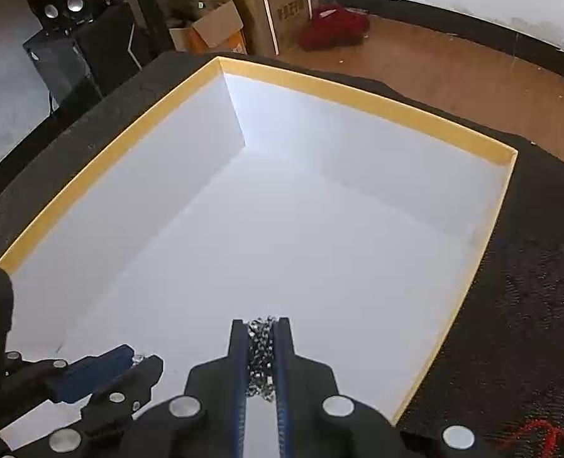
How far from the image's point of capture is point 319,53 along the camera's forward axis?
128.3 cm

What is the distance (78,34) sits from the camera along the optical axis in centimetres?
79.4

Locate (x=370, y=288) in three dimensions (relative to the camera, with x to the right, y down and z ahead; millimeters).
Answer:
(64, 42, 269)

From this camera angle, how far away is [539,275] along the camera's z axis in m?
0.255

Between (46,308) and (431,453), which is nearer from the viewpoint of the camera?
(431,453)

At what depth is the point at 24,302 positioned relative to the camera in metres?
0.226

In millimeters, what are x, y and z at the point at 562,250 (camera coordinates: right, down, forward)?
(237, 17, 262)

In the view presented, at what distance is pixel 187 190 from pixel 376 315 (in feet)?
0.623

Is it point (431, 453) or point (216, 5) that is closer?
point (431, 453)

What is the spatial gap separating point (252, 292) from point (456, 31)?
1440mm

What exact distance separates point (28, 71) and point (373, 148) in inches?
50.23

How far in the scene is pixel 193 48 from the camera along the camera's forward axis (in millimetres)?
1029

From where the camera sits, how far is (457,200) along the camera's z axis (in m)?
0.243

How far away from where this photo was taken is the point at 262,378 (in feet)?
0.392

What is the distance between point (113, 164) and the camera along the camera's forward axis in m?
0.253

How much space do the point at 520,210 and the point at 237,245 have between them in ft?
0.810

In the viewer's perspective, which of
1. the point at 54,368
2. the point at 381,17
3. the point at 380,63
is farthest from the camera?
the point at 381,17

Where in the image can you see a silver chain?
(259, 361)
